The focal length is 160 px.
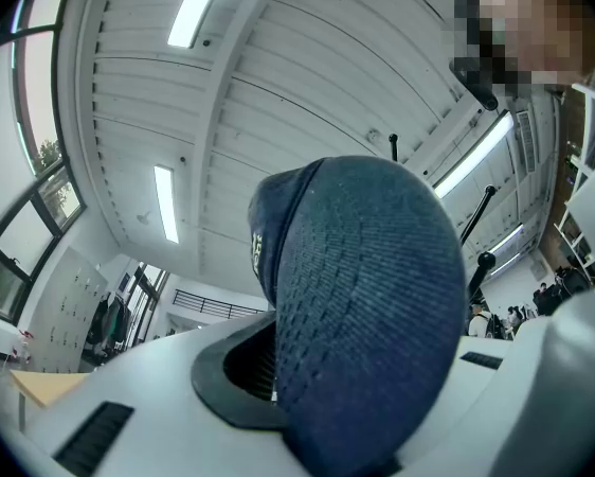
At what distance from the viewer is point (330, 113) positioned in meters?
1.150

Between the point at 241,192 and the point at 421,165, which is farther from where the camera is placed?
the point at 241,192

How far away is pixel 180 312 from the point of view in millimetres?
5747

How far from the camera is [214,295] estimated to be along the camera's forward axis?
650.4 centimetres

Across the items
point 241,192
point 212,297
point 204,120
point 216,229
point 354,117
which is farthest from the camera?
point 212,297

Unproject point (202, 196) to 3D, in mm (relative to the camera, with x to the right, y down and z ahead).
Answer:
(-1124, -489, 1715)

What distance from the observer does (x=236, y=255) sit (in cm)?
268.0

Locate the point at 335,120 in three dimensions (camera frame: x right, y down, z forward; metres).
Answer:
(0.324, -1.040, 1.189)

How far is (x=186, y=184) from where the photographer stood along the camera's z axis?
1660 mm

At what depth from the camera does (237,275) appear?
317.0 centimetres

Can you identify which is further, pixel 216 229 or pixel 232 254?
pixel 232 254

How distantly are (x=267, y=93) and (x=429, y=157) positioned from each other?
1.631m

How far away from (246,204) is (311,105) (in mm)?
1301

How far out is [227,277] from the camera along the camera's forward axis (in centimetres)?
324.5

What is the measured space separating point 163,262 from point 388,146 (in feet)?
13.611

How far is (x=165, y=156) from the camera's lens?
4.488 ft

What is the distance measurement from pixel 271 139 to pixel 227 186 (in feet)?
2.460
